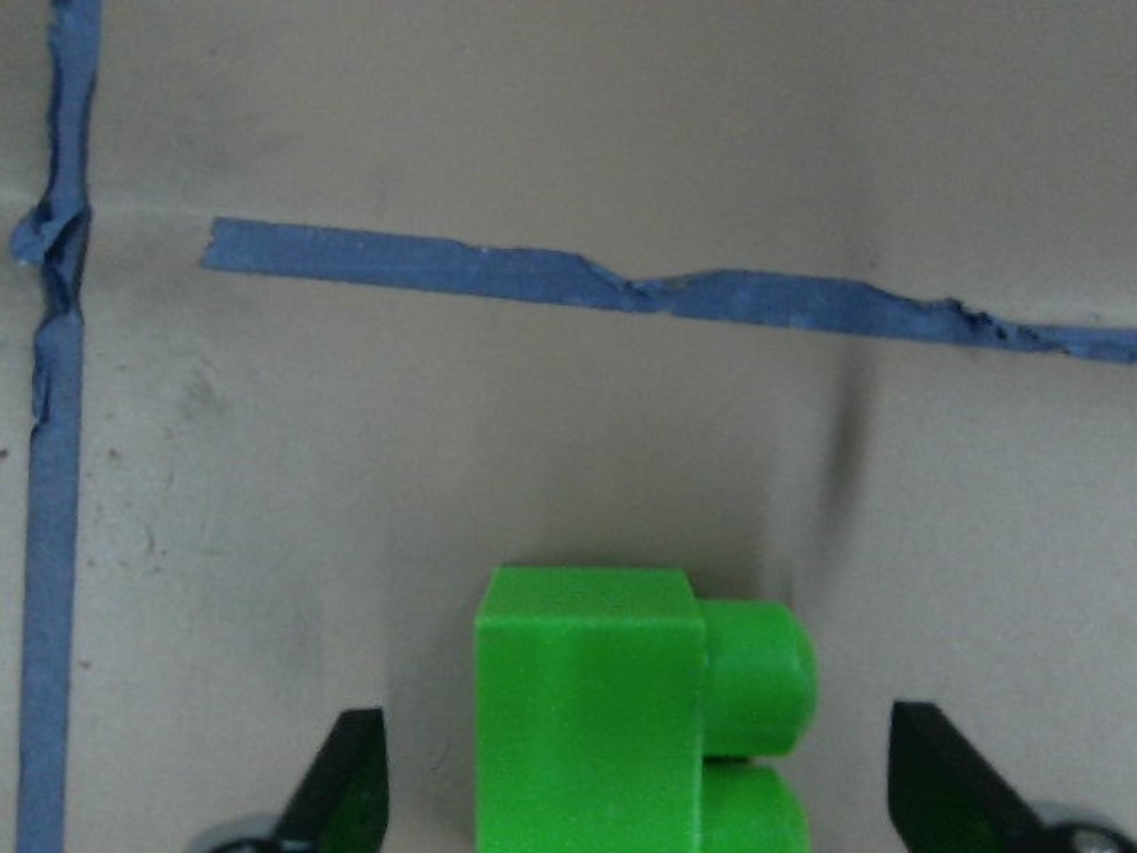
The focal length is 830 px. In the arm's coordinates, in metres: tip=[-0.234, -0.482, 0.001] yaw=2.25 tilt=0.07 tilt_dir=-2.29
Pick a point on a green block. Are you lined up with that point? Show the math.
Green block: at (617, 679)
Where the gripper would land: (633, 726)
Error right in the picture: about -0.004 m
Error up in the picture: about 0.019 m
Picture right, in the arm's axes = (cos(yaw), sin(yaw)) = (cos(2.25), sin(2.25)) = (-0.628, 0.778)
Picture up, in the arm's axes = (-sin(yaw), cos(yaw)) = (-0.778, -0.628)
Move = error right * picture right + error up * picture up = -0.004 * (-0.628, 0.778) + 0.019 * (-0.778, -0.628) = (-0.012, -0.015) m
Goal = tip + move = (-0.234, -0.482) + (-0.012, -0.015) = (-0.246, -0.497) m
Length of the move = sqrt((-0.012)^2 + (-0.015)^2) = 0.019 m
Lined up (within 0.02 m)? 0.019 < 0.02, so yes
